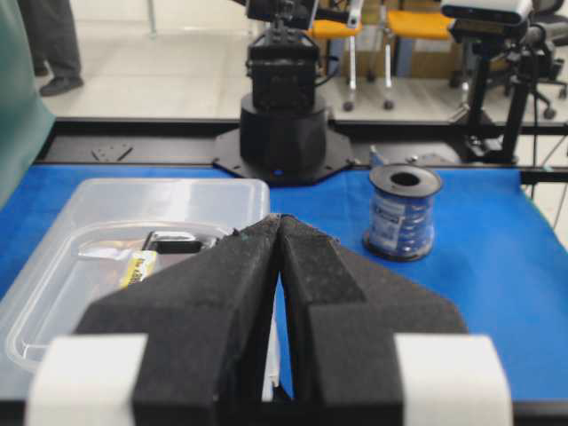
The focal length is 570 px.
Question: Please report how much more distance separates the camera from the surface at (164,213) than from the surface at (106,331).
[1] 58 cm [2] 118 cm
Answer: 1

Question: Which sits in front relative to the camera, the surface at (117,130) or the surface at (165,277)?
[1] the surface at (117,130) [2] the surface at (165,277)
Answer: 2

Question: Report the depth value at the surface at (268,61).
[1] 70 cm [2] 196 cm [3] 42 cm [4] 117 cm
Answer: 1

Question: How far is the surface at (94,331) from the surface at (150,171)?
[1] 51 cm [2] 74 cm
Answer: 2

